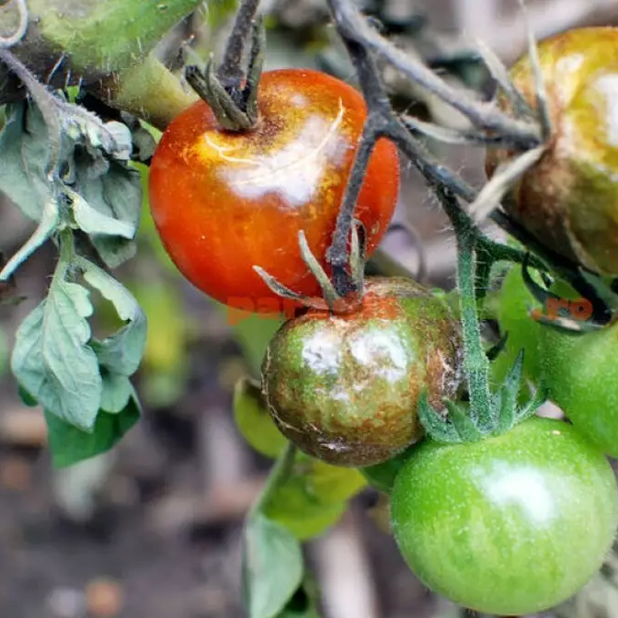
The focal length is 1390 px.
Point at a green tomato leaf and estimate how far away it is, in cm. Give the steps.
Position in the image: (60, 355)
Opposite edges: (52, 281), (67, 421)
Apparent size = sqrt((67 - 52)^2 + (421 - 281)^2) = 141 px
Actual size ≈ 2.9 cm
Depth = focal length * actual size / apparent size = 1390 * 2.9 / 141 = 28.6 cm
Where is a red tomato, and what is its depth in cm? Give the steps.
Position in the image: (266, 188)
Opposite edges: (171, 256), (363, 117)
Apparent size = sqrt((363 - 171)^2 + (256 - 117)^2) = 237 px
Actual size ≈ 4.6 cm
Depth = focal length * actual size / apparent size = 1390 * 4.6 / 237 = 27.0 cm
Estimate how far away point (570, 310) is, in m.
0.277
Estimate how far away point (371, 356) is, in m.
0.269
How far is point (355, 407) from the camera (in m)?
0.268
